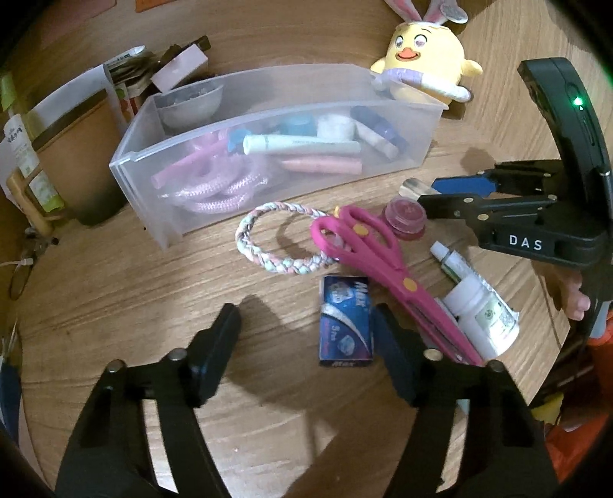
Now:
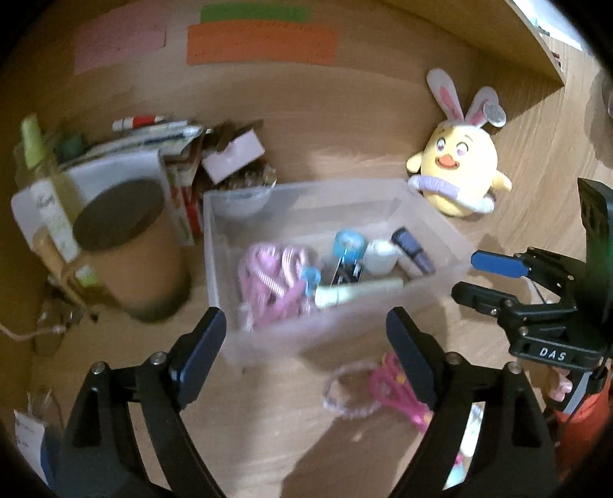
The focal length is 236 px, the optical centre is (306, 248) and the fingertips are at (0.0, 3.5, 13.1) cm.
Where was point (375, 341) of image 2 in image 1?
[327, 198]
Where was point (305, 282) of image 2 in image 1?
[234, 138]
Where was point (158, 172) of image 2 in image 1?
[105, 82]
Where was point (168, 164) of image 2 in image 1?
[116, 79]
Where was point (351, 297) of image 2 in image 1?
[287, 146]
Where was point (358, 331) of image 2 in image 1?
[305, 190]
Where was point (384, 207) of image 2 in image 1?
[341, 94]
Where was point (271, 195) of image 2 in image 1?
[223, 96]
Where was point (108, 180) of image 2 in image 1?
[64, 106]
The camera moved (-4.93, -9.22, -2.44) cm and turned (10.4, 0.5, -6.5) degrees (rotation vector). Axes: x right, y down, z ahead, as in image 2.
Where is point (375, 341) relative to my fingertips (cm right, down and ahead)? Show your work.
Match in image 1: (327, 198)
Lens distortion: too large to triangulate
Depth ≈ 21.0 cm
Right of the camera ≈ 6.8 cm
Down from the camera ≈ 9.1 cm
Offset = (right, down, depth) - fingertips = (6.8, 9.1, 21.0) - (0.0, 3.5, 13.1) = (6.8, 5.6, 7.9) cm
If I closed now, would that point be between the fingertips? no
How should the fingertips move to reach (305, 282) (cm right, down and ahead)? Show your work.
Match in image 1: (234, 138)
Lens distortion: too large to triangulate
Depth ≈ 20.4 cm
Right of the camera = (x - centre x) · depth / focal length = (305 - 306) · 20.4 / 236 = -0.1 cm
Down from the camera = (y - centre y) · depth / focal length = (282 - 248) · 20.4 / 236 = 2.9 cm
Offset = (right, down, depth) - fingertips = (-0.1, 2.9, 20.4) - (0.0, 3.5, 13.1) = (-0.1, -0.6, 7.3) cm
If I closed now, would that point be between the fingertips? no
